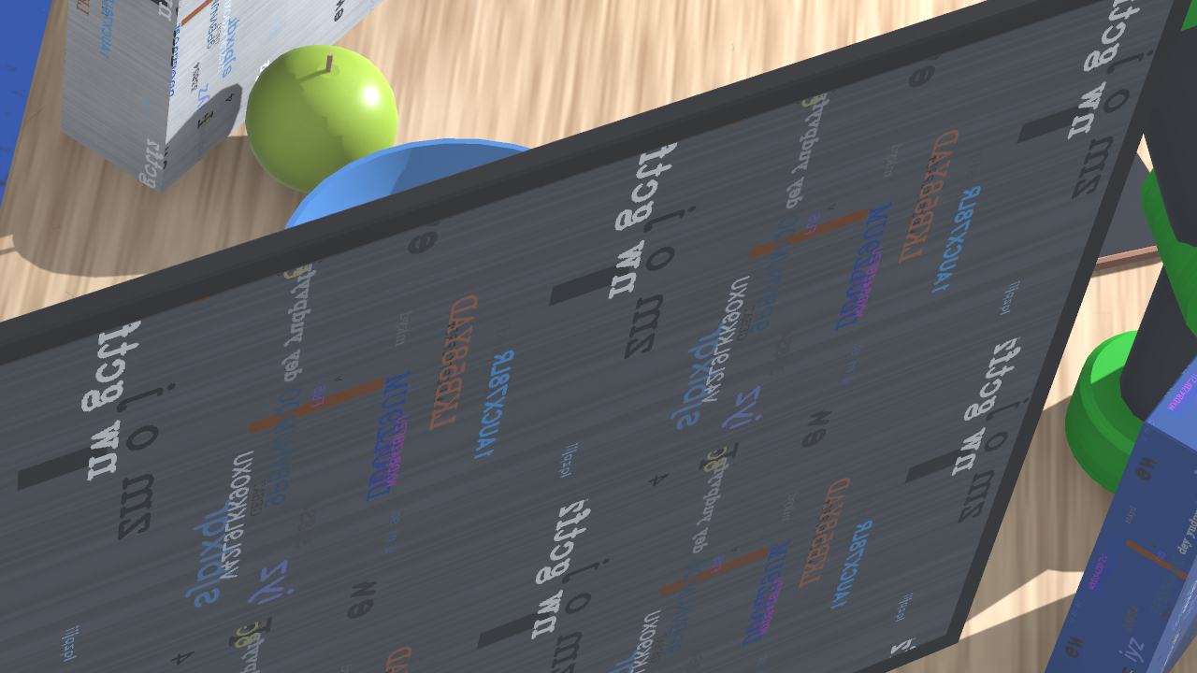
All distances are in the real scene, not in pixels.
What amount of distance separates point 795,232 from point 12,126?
1.52 metres

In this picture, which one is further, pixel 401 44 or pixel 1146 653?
pixel 401 44

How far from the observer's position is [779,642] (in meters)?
1.44

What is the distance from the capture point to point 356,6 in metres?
1.81

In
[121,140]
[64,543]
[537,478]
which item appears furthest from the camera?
[121,140]

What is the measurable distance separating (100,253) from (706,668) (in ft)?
1.36

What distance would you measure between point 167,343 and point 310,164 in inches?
24.15

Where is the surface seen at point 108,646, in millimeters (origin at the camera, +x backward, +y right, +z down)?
(-1199, -150, 95)

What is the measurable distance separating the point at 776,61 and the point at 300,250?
0.77 meters

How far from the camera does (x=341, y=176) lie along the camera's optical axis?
5.521 ft

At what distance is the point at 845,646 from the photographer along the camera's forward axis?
1469mm

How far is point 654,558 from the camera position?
1.34m

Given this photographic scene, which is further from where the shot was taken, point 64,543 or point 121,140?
point 121,140

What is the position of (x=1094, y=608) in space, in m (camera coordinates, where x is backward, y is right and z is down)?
(-1.564, 0.198, 0.109)

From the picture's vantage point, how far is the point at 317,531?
1.21 m

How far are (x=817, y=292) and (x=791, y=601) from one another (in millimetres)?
186

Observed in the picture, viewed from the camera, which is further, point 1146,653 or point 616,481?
point 1146,653

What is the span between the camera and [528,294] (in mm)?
1180

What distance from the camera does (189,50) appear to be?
1678 millimetres

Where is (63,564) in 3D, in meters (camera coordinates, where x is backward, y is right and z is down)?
(-1.153, -0.158, 0.067)

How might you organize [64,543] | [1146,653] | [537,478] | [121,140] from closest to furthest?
1. [64,543]
2. [537,478]
3. [1146,653]
4. [121,140]

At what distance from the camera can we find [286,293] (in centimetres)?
111.3

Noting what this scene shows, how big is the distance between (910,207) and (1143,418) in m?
0.45
